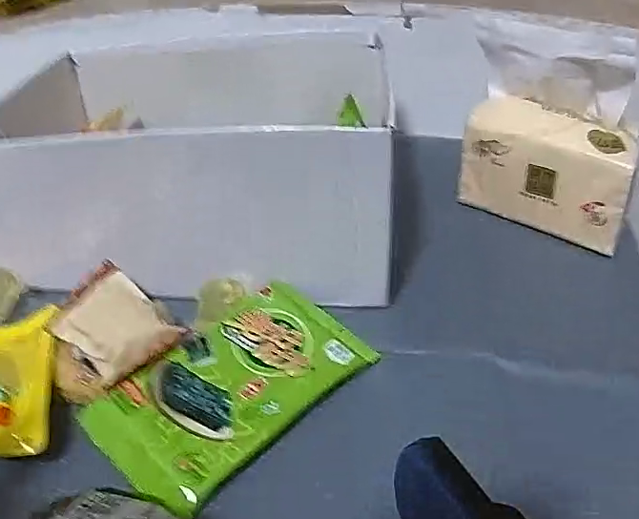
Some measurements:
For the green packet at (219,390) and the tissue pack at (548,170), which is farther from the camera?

The tissue pack

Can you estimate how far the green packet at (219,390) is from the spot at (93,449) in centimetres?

About 7.3 cm

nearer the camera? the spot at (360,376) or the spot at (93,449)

The spot at (93,449)

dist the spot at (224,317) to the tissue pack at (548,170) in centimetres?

About 24.8 cm

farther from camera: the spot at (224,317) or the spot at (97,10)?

The spot at (97,10)

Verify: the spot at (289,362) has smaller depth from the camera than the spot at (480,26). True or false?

True

